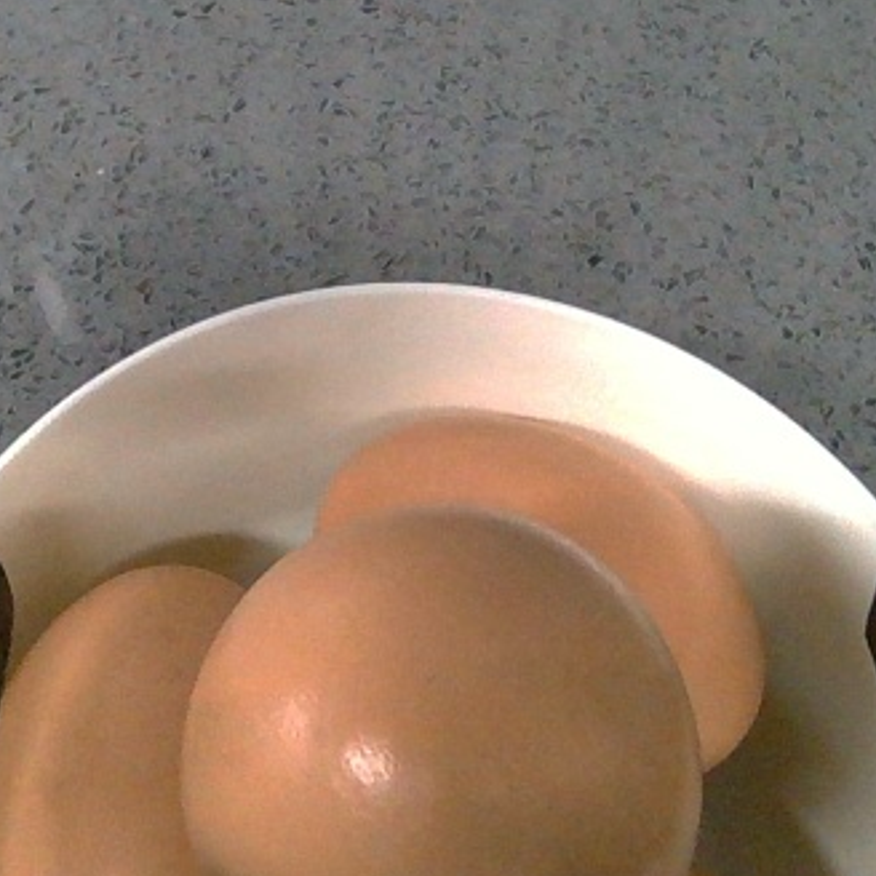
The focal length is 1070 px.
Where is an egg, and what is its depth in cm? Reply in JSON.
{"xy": [444, 778], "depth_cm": 7.3}
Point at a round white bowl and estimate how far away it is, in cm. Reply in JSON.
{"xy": [196, 455], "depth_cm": 13.2}
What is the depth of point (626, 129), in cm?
20.9
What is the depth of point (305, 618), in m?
0.08
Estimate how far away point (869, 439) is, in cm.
17.2
